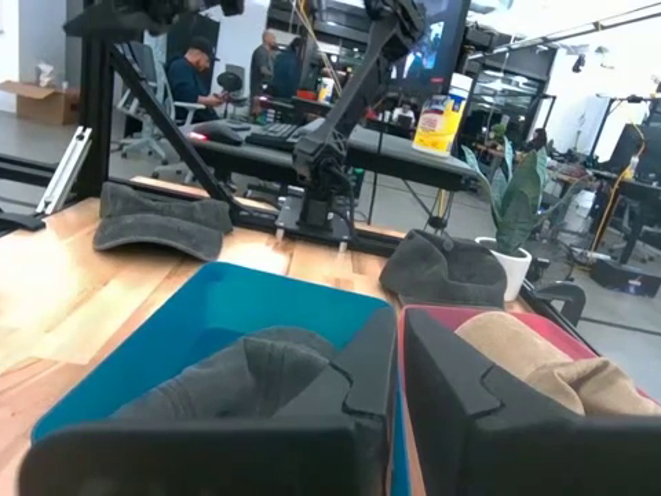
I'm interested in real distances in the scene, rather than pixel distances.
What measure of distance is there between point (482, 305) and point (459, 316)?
0.447 ft

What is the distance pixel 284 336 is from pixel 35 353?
197 mm

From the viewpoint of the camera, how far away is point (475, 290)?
1.863 feet

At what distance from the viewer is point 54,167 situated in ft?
2.495

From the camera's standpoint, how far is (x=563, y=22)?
441.0 cm

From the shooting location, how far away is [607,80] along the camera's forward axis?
175.17 inches

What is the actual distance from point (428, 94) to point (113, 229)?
791 millimetres

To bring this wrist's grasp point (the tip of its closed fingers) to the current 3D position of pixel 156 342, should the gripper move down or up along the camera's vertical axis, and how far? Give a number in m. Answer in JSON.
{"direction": "down", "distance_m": 0.054}

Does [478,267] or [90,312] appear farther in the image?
[478,267]

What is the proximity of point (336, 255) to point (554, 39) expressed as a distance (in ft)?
16.053

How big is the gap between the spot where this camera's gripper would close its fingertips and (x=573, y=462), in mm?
72

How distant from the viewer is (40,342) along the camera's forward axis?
38.3cm

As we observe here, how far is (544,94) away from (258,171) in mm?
4436

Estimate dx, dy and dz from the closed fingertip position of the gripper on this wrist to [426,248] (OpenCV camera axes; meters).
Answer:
(0.115, -0.018, 0.501)

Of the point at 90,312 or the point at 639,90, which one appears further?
the point at 639,90

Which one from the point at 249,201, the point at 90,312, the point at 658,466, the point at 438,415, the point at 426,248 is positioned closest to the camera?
the point at 658,466

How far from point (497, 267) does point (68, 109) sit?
531.6cm

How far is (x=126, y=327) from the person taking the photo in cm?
42.8

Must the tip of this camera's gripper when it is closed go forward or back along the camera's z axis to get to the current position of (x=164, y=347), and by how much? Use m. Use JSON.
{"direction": "forward", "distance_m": 0.257}

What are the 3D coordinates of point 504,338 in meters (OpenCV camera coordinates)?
(0.147, 0.076, 0.367)

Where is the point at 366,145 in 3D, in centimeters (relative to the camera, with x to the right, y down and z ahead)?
(9.2, -25.3, 110.1)

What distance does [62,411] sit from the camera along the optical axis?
9.62 inches

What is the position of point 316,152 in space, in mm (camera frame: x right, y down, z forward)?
(-22, -151, 711)

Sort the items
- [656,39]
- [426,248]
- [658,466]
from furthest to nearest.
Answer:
[656,39]
[426,248]
[658,466]

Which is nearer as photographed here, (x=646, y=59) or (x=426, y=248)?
(x=426, y=248)

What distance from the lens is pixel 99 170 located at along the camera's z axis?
72.1 centimetres

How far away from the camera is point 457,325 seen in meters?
0.432
